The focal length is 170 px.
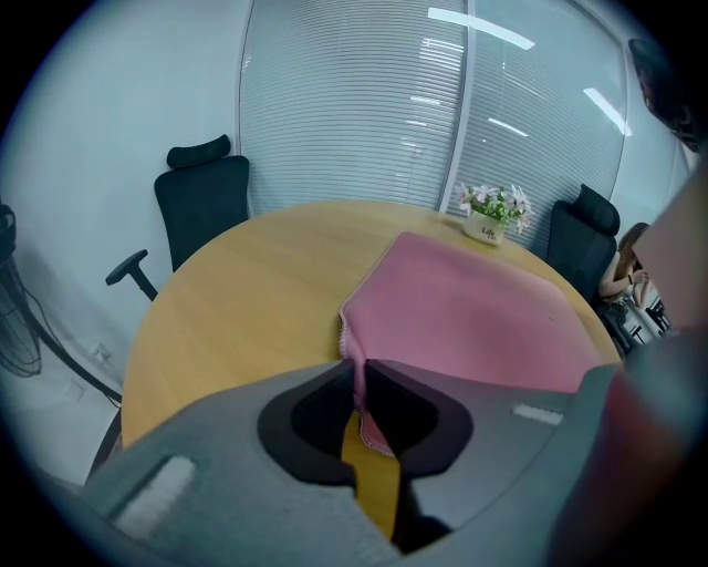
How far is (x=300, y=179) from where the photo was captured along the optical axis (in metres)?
0.750

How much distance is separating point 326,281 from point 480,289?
234 millimetres

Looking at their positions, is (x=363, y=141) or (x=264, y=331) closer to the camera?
(x=264, y=331)

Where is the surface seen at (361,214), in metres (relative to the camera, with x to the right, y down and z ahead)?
(0.017, -0.210, 0.503)

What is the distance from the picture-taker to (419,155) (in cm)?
58.6

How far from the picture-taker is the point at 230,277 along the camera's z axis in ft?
0.717

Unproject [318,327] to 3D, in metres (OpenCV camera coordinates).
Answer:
(-0.040, 0.049, 0.169)

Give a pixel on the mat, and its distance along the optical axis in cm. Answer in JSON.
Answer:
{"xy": [475, 322], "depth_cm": 18.3}

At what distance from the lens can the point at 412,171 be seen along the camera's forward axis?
0.633 metres

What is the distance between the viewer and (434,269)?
268mm

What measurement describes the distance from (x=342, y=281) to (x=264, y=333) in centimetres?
11.9

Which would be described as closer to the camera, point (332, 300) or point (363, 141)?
point (332, 300)

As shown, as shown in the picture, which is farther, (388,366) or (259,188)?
(259,188)

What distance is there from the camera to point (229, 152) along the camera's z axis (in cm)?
64.5

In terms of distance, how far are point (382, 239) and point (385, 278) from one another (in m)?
0.146

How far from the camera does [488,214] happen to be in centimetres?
37.9

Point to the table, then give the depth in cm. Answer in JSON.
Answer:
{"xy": [243, 298], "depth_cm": 19.0}

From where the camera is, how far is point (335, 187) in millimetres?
746

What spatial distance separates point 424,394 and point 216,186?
1.050m
